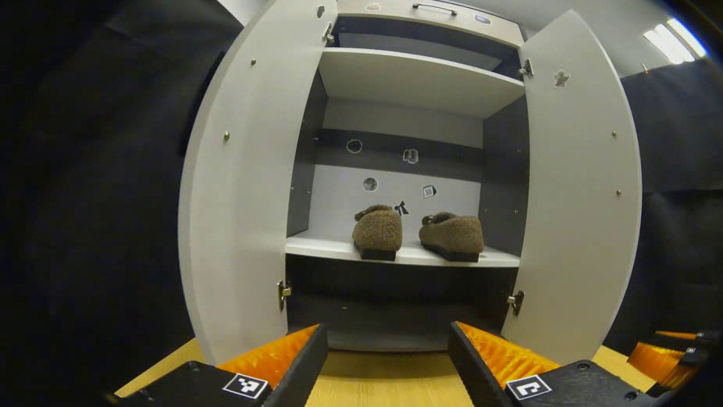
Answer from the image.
**Question:** distance camera the shoe cabinet near [419, 82]
a) 1.545m b) 0.499m c) 1.060m d) 0.727m
**Answer:** b

**Question:** What's the straight distance from the spot at [358, 369] over to the shoe cabinet near [419, 82]?
a) 0.362m b) 3.191m c) 1.545m d) 0.748m
**Answer:** d

**Question:** How far off is the spot at [251, 108] from whoever took this picture?
a) 0.225m b) 0.413m c) 0.758m d) 1.391m
**Answer:** a

**Question:** Estimate depth: the spot at [300, 119].
a) 0.638m b) 0.404m c) 1.008m
**Answer:** b

**Question:** The spot at [344, 317] and the spot at [240, 141]: which is further from the camera?
a) the spot at [344, 317] b) the spot at [240, 141]
**Answer:** a

**Question:** Does the spot at [317, 159] fall at a range of less than 0.3m from the camera?
a) No b) Yes
**Answer:** a

**Question:** The spot at [358, 369] or the spot at [578, 344], which one's closer?
a) the spot at [358, 369] b) the spot at [578, 344]
**Answer:** b

